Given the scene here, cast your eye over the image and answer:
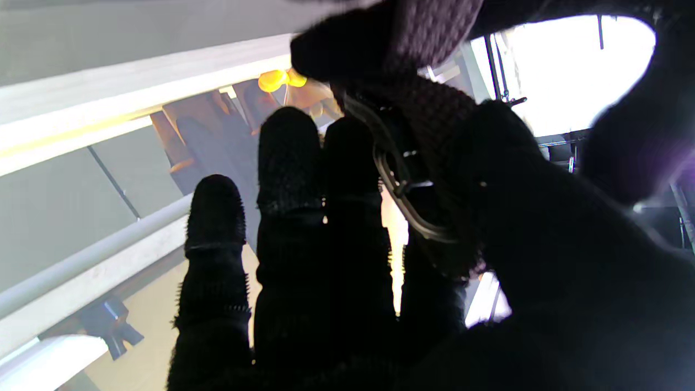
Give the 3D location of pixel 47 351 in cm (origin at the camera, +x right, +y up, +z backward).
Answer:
(-26.2, -13.6, -25.6)

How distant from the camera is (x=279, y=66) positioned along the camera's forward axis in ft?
1.52

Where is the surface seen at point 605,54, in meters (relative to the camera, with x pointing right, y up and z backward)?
(2.443, 1.331, -2.819)

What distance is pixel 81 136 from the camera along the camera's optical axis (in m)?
0.29

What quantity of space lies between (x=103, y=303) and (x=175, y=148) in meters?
0.17

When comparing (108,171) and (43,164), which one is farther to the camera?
(108,171)

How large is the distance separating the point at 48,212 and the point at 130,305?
114 mm

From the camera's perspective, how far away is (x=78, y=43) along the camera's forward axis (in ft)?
0.98

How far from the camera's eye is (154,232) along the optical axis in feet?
1.06

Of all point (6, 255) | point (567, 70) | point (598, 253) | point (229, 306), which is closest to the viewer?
point (598, 253)

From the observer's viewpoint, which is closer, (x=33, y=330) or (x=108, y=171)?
(x=33, y=330)

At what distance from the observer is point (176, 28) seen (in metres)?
0.37

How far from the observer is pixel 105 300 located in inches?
11.30

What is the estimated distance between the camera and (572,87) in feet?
10.18

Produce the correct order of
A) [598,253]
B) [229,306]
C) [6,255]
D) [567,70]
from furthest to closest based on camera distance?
[567,70], [6,255], [229,306], [598,253]

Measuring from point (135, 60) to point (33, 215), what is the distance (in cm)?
18.8

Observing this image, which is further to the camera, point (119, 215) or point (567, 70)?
point (567, 70)

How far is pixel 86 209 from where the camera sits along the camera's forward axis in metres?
0.29

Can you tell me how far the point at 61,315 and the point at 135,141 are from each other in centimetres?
17.8

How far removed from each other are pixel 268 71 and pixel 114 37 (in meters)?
0.19

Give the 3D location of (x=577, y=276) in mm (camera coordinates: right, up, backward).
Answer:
(39, -14, -51)

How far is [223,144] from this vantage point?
38.8 cm

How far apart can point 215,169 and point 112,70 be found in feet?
0.47
